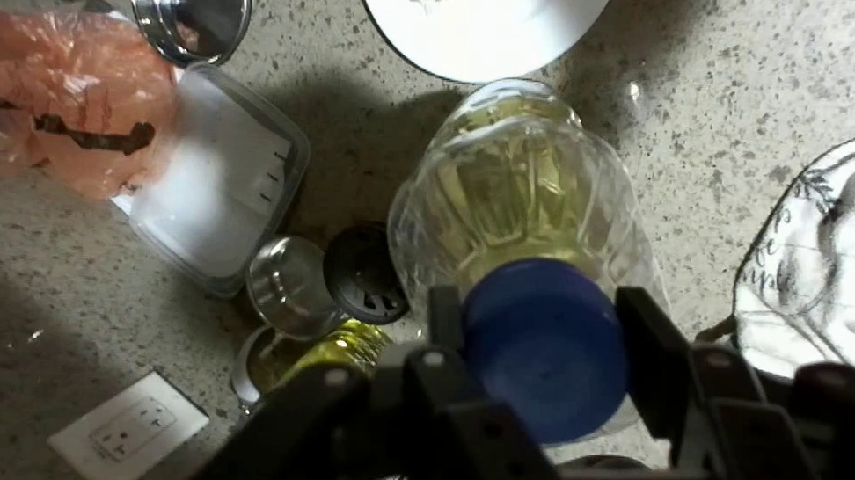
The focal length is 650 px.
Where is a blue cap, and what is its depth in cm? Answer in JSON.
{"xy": [544, 370], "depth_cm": 15.4}
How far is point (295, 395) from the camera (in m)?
0.113
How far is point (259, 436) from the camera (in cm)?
10.2
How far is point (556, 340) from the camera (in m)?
0.153
